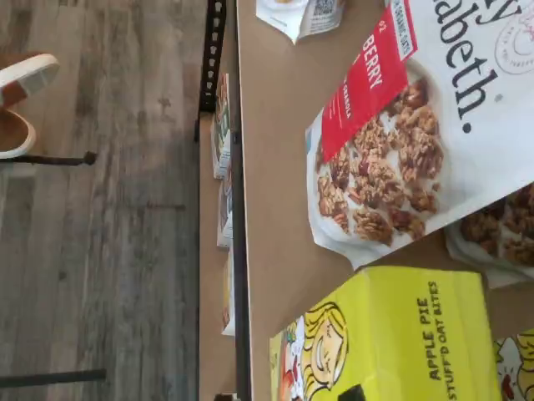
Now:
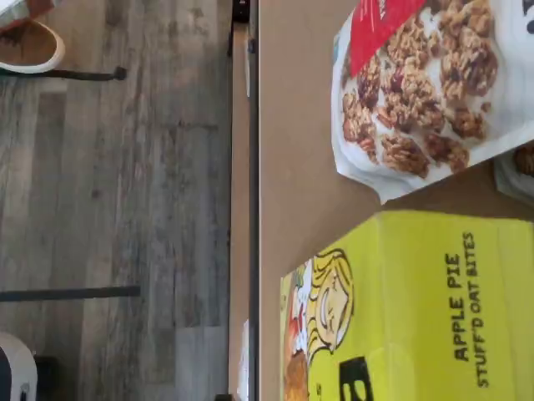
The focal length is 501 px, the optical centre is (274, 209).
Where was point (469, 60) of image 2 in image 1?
[420, 152]
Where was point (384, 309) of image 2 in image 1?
[374, 342]
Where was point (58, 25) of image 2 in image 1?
[30, 114]
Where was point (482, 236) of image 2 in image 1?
[443, 283]
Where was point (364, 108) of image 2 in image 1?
[337, 188]
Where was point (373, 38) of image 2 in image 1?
[341, 133]
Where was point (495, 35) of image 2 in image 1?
[439, 133]
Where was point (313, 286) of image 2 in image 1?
[306, 337]
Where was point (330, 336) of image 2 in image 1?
[327, 376]
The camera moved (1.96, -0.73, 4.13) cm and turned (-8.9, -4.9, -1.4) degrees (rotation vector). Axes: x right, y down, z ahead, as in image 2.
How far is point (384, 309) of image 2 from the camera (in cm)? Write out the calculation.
In image 1: (374, 342)
Lens distortion: small
Corrected for the turn = (374, 342) rotated by (8.9, 4.9, 1.4) degrees = (414, 266)
Disparity in y = 266 - 309 = -43 px
Pixels from centre = 266 - 209 = 57 px
Depth = (focal length × move down - pixels from centre × move ahead) / disparity = (501 × (-0.73) - 57 × 4.13) / (-43) = (-365.73 - 235.41) / (-43) = -601.14 / (-43) = 14.0 cm
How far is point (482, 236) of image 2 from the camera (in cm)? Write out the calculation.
In image 1: (443, 283)
Lens distortion: small
Corrected for the turn = (443, 283) rotated by (8.9, 4.9, 1.4) degrees = (489, 210)
Disparity in y = 210 - 236 = -26 px
Pixels from centre = 210 - 209 = 1 px
Depth = (focal length × move down - pixels from centre × move ahead) / disparity = (501 × (-0.73) - 1 × 4.13) / (-26) = (-365.73 - 4.13) / (-26) = -369.86 / (-26) = 14.2 cm
